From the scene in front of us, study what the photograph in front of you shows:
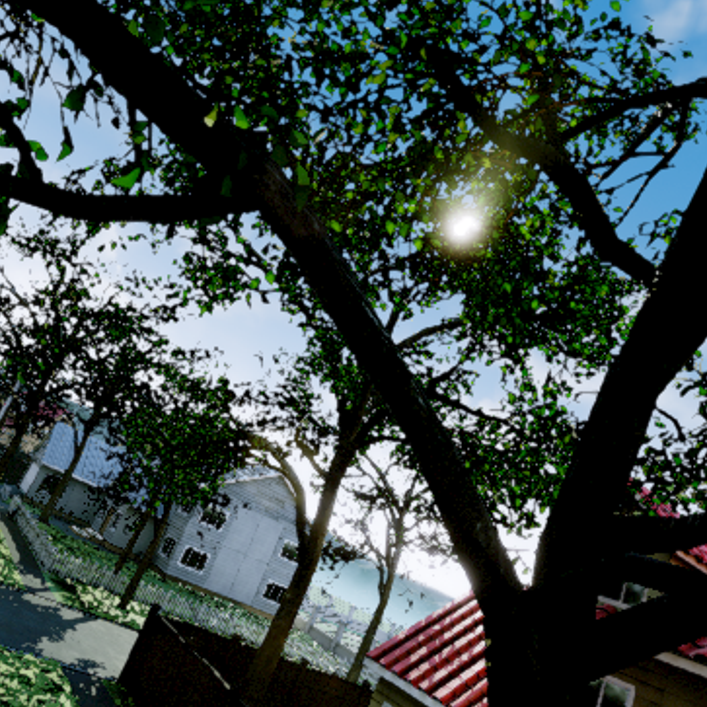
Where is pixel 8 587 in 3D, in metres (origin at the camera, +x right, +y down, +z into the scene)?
(-12.76, 8.61, 21.89)

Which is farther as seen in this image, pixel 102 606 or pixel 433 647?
pixel 102 606

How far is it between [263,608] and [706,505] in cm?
4053

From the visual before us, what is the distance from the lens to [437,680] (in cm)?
1648

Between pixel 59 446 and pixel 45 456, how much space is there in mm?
1733

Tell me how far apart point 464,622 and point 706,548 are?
7.36 meters

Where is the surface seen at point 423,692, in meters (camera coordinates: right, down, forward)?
(1.70, 8.71, 16.35)

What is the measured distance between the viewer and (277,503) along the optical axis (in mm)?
44931

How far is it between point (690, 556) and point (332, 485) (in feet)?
30.6

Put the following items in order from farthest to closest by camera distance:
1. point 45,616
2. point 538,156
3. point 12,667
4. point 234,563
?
1. point 234,563
2. point 45,616
3. point 12,667
4. point 538,156

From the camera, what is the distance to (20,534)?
1284 inches

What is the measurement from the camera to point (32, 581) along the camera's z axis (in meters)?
24.2

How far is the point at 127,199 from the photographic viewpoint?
266 centimetres

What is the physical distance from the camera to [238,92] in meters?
8.29

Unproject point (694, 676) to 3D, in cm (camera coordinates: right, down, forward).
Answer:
(605, 582, 1194)

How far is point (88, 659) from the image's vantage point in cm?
1834

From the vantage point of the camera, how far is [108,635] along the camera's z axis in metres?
21.8

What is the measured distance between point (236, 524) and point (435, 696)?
29006mm

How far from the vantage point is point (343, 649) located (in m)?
41.3

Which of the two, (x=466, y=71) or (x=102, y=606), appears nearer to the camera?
(x=466, y=71)

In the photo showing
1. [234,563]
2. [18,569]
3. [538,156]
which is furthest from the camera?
[234,563]

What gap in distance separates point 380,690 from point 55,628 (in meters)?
10.7
